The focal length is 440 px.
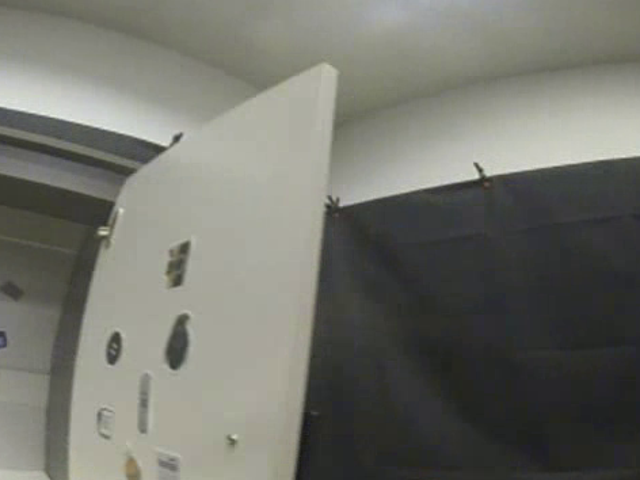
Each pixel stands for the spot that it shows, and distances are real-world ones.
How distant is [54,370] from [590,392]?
108.3 cm

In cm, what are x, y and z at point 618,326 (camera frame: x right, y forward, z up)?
(63.3, 77.0, -16.2)

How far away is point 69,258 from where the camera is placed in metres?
0.815

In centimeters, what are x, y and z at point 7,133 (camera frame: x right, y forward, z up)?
(-45.8, 54.0, 22.2)

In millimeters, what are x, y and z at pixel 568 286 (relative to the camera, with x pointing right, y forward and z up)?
(556, 883, -88)

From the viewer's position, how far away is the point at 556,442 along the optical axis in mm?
730

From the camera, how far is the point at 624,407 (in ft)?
2.230

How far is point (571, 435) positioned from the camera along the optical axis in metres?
0.719

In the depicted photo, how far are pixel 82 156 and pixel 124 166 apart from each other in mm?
74

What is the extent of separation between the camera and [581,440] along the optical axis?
0.701 metres

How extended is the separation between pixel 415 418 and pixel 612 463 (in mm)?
482

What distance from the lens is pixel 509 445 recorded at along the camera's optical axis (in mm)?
794

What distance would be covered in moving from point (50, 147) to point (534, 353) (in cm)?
102.3

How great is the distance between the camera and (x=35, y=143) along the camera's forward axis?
1.871 feet

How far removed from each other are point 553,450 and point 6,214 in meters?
1.248

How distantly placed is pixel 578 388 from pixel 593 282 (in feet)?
0.876

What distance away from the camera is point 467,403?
90.5 cm

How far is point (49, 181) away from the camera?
0.585 meters
